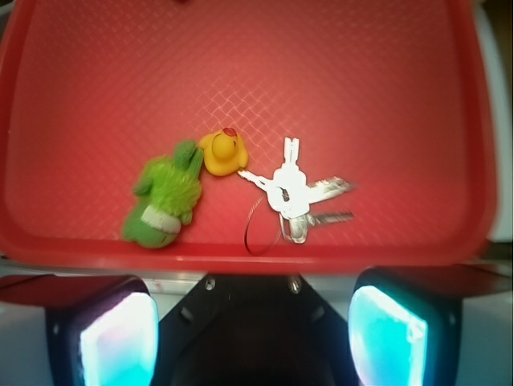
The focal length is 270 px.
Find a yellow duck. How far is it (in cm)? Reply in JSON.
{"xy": [226, 154], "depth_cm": 17.8}
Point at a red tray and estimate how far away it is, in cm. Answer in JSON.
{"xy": [375, 82], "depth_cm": 20.4}
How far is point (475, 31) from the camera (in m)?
0.19
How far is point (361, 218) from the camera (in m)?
0.20
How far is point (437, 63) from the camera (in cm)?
20.5
